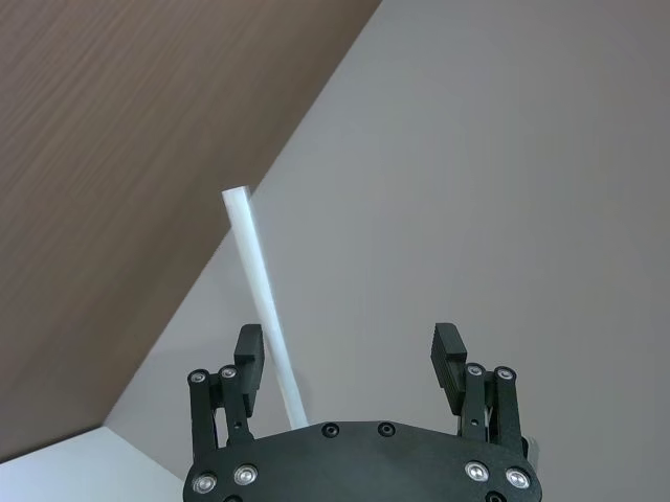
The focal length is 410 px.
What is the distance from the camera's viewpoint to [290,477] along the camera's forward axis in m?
0.12

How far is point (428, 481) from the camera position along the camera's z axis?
0.390 feet

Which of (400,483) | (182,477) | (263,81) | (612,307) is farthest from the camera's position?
(182,477)

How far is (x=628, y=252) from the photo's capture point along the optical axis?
65.4cm

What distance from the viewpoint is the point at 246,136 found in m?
0.63

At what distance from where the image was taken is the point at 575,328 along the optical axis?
0.64 meters

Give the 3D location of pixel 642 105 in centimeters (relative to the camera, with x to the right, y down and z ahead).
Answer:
(53.1, -25.5, 70.3)

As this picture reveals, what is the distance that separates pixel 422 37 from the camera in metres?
0.80

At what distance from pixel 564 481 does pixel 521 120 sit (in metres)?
0.59

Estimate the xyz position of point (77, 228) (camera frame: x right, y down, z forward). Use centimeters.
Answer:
(-26.2, -2.5, 41.8)

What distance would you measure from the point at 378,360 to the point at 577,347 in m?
0.31

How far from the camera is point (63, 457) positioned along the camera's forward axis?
1.915ft

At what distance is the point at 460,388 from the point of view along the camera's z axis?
15.5cm

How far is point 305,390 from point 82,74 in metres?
0.54

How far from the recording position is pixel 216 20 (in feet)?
1.43

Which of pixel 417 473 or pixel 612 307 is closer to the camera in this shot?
pixel 417 473

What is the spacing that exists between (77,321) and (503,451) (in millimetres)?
524

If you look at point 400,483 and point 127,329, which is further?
point 127,329

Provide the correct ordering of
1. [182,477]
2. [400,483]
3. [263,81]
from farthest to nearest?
[182,477] → [263,81] → [400,483]

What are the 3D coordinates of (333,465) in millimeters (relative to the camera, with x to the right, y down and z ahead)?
(0, 64, 123)

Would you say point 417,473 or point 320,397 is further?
point 320,397

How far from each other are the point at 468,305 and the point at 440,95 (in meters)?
0.39

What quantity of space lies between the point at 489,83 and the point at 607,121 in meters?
0.21
